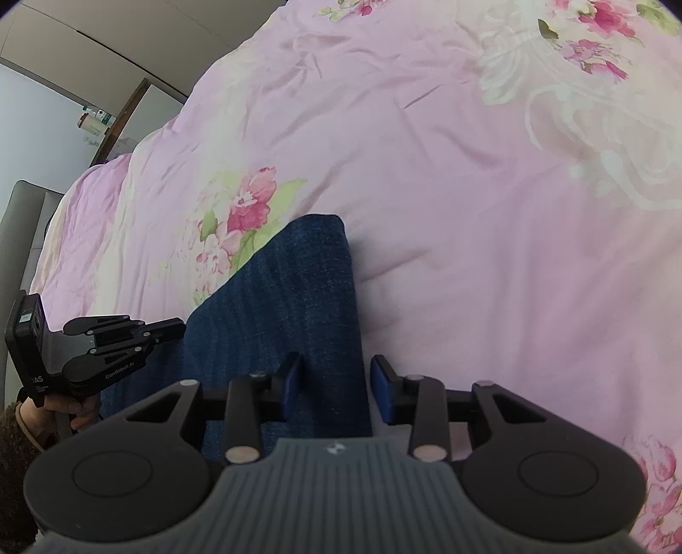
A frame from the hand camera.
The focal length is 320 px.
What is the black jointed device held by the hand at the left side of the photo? A hand-held gripper
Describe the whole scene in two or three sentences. A piece of dark blue cloth lies on a bed covered with a pale pink floral spread. A black gripper reaches in from the bottom of the view, and a person's hand holds another black gripper at the left against the dark cloth. Light-coloured cabinets or panels can be seen in the upper left.
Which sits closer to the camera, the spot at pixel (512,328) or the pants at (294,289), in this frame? the spot at pixel (512,328)
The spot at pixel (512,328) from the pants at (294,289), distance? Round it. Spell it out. eleven centimetres
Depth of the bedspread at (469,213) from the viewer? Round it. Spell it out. sixteen centimetres
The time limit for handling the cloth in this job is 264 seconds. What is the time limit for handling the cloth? The time limit is 264 seconds.
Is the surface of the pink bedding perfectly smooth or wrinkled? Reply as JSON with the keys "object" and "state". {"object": "pink bedding", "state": "wrinkled"}
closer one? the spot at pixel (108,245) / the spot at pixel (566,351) the spot at pixel (566,351)
